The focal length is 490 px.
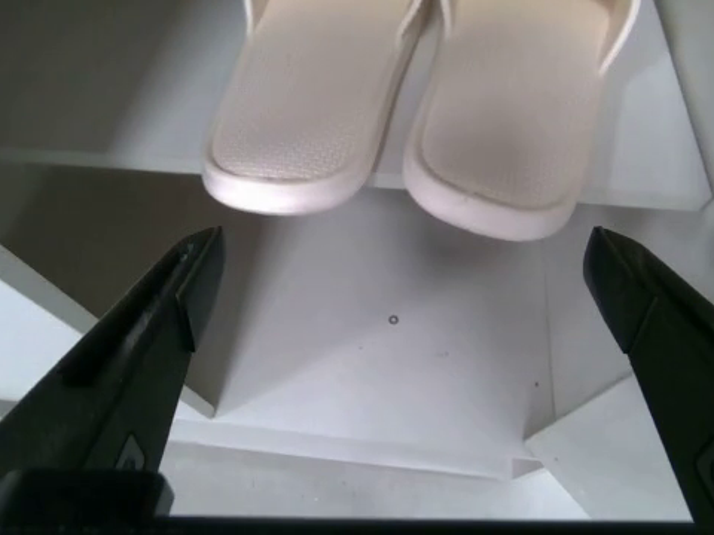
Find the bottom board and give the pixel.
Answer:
(393,357)

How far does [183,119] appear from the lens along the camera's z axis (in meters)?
0.220

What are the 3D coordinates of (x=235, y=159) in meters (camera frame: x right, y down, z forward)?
(-0.047, -0.042, 0.191)

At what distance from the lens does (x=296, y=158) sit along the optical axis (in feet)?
0.621

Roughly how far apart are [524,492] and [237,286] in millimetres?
321

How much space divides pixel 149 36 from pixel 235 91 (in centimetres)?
7.5

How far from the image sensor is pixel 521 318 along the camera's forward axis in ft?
1.337

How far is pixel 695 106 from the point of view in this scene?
202 mm

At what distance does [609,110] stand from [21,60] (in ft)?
0.915

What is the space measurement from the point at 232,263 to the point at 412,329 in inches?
6.92

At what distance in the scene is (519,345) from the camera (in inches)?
15.69

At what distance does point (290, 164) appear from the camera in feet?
0.616

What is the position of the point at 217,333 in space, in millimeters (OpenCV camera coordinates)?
(-119, 57, 421)

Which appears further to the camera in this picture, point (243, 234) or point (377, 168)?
point (243, 234)

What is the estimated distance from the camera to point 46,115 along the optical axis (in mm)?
227

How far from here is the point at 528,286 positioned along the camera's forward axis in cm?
42.2

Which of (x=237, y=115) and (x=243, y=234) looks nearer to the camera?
(x=237, y=115)
